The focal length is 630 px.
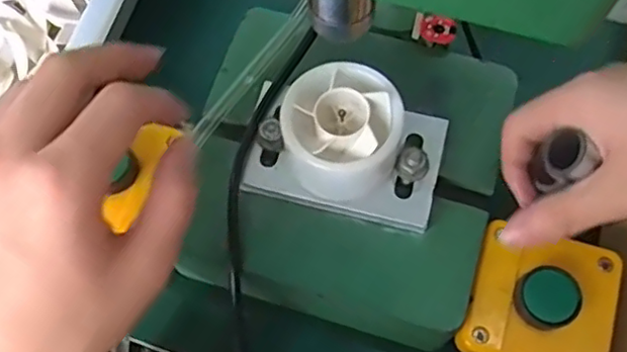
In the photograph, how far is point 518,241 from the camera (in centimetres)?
28.7

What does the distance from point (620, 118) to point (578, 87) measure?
0.025 meters

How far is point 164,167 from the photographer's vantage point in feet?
0.794

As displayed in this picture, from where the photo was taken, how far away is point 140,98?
236mm

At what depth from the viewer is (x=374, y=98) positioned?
28.8 centimetres

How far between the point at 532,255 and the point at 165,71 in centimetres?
28.1

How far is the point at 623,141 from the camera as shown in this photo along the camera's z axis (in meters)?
0.255

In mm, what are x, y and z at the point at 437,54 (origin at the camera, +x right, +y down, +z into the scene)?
(70, -69, 358)

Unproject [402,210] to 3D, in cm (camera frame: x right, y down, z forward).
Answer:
(4.4, 1.7, 31.3)

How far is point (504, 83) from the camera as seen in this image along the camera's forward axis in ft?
1.129

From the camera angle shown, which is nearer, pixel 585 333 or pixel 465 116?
pixel 585 333

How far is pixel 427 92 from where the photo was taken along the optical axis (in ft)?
1.144

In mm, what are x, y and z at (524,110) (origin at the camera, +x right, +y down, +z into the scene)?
(99, -31, 297)

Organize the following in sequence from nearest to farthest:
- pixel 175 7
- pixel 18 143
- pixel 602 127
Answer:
pixel 18 143 → pixel 602 127 → pixel 175 7

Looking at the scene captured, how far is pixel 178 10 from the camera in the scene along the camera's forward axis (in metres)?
0.458

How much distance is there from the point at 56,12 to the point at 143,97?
14.4cm

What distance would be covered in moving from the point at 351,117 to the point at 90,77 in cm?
12.0

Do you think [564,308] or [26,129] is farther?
[564,308]

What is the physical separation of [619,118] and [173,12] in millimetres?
315

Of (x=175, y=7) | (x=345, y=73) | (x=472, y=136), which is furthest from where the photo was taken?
(x=175, y=7)

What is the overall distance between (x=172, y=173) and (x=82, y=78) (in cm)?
4.7

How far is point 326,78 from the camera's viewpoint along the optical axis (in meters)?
0.293

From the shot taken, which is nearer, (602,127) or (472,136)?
(602,127)
